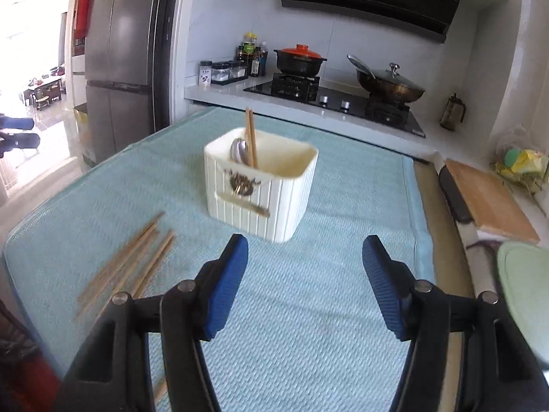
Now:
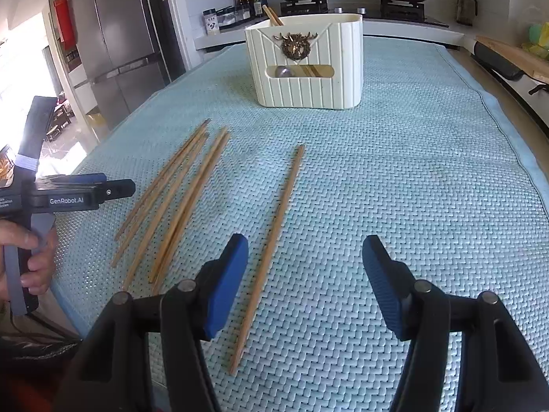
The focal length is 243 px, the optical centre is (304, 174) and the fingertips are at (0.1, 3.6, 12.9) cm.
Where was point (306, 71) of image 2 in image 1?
[248, 206]
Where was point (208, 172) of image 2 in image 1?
[150, 275]
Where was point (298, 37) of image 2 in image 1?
[244, 179]
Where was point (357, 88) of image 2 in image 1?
[290, 228]
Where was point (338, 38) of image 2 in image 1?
[278, 191]
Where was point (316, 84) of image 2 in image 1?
[254, 217]
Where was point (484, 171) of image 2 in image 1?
[370, 333]
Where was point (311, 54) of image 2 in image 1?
[253, 195]
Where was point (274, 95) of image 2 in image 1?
[219, 212]
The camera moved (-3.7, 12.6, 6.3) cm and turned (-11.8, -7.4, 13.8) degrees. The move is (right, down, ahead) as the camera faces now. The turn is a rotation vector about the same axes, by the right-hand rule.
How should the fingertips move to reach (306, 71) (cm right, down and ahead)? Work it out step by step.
In image 1: (248, 206)
Lens distortion: too large to triangulate
Estimated depth ≈ 30.8 cm
Right of the camera ≈ 0.4 cm
Down from the camera ≈ -13.9 cm
From the fingertips = (right, down, depth) - fingertips = (0.4, -13.9, 30.8) - (0.1, 3.6, 12.9) = (0.3, -17.5, 17.9) cm
Between the fingers? no
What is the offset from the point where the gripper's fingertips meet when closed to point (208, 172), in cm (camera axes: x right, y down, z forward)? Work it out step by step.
In image 1: (150, 275)
Lens distortion: too large to triangulate
Estimated depth ≈ 26.0 cm
Right of the camera ≈ -10.9 cm
Down from the camera ≈ -0.2 cm
From the fingertips = (right, down, depth) - fingertips = (-10.9, -0.2, 26.0) - (0.1, 3.6, 12.9) = (-11.0, -3.8, 13.1) cm
Between the fingers? no
